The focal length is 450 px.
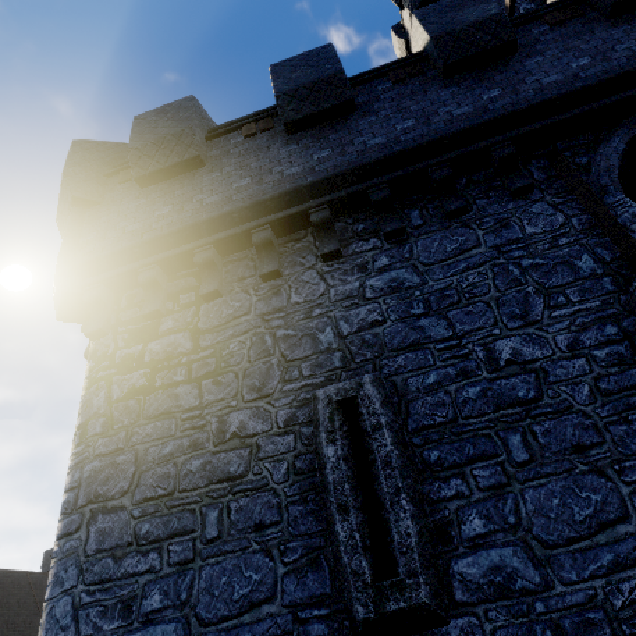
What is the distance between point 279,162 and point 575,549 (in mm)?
6789

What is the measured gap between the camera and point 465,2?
25.5 feet

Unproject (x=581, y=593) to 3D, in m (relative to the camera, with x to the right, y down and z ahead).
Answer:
(2.32, 2.41, 4.00)

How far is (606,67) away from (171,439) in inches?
336

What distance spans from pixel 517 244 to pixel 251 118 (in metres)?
5.64

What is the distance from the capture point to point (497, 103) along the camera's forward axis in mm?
6836

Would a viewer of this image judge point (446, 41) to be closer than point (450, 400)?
No

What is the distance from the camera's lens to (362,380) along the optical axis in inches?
213

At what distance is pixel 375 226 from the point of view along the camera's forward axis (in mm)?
6930

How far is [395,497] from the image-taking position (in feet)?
15.3

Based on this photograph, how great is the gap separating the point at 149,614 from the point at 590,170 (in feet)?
26.0

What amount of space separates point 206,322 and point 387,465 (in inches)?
141

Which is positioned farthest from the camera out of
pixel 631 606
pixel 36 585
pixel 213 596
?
pixel 36 585

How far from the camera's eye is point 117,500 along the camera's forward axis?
590 cm

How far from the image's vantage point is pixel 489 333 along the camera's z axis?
5451 mm

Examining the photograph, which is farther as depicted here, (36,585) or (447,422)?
(36,585)

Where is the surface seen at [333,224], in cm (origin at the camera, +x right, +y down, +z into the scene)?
(25, -150, 696)

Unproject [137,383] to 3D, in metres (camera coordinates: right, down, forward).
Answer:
(-2.62, 0.92, 6.76)

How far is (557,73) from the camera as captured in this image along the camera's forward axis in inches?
267

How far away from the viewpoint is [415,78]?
7844 millimetres

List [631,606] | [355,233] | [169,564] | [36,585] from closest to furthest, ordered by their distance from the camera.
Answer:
[631,606], [169,564], [355,233], [36,585]

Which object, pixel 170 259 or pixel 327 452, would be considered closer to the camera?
pixel 327 452

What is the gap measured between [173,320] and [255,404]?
7.19 feet
